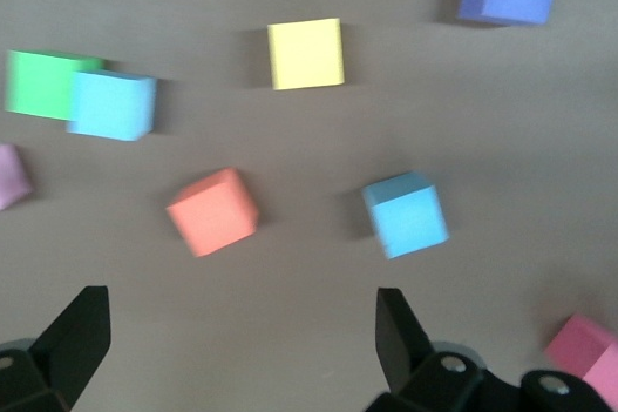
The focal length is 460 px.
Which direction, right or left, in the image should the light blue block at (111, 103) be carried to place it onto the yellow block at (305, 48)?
right
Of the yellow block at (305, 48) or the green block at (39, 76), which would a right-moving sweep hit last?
the yellow block
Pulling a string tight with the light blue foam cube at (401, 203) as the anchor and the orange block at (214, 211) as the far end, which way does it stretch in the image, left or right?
left
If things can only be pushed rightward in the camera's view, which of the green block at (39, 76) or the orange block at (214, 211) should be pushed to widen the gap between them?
the orange block
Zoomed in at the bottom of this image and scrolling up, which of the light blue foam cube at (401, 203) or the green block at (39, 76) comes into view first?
the light blue foam cube
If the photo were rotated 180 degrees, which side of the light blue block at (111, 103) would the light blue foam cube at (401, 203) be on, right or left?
left
